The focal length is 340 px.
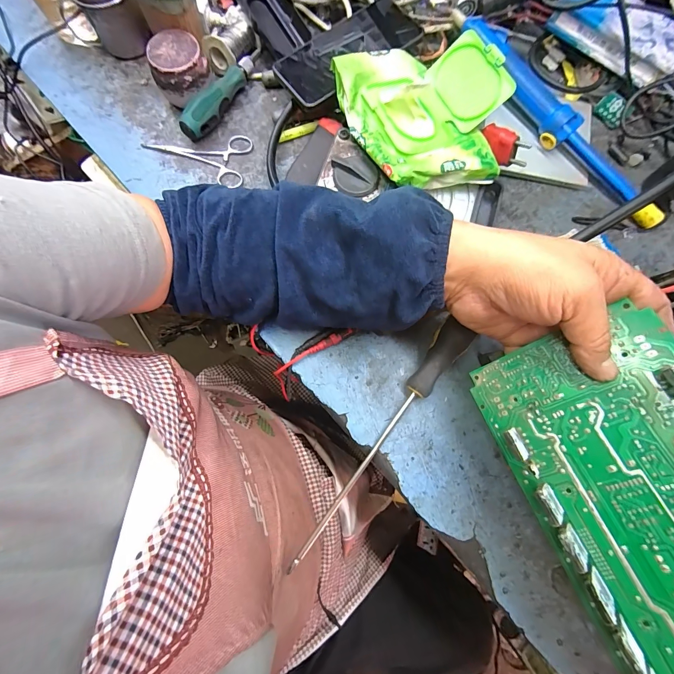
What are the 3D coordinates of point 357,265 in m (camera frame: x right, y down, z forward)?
(0.014, -0.050, 0.234)

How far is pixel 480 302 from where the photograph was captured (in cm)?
23.3

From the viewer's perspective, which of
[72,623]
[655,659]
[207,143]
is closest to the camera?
[72,623]

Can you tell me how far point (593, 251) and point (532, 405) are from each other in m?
0.111

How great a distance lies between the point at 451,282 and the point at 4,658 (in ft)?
0.959

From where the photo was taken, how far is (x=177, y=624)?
193 millimetres

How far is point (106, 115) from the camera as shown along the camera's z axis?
404 mm

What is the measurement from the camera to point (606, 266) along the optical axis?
0.210 metres

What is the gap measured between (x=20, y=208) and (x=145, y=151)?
264mm

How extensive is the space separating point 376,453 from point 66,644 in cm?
23.0

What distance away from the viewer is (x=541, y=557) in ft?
0.983

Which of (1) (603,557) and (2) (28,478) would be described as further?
(1) (603,557)

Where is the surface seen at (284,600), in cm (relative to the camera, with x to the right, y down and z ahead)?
(-5.0, 24.7, 31.4)

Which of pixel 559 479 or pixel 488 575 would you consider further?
pixel 488 575

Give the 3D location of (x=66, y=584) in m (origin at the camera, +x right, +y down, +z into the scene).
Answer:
(-0.126, 0.115, 0.156)

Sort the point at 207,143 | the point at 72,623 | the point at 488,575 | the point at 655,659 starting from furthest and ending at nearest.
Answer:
the point at 207,143 → the point at 488,575 → the point at 655,659 → the point at 72,623

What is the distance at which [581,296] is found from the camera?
0.643 feet

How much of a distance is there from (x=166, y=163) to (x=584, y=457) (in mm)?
492

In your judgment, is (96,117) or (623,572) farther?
(96,117)

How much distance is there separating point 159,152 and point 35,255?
11.00 inches

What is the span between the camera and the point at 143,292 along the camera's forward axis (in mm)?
251

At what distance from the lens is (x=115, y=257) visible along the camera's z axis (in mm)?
214

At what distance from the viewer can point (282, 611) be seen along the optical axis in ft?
1.026
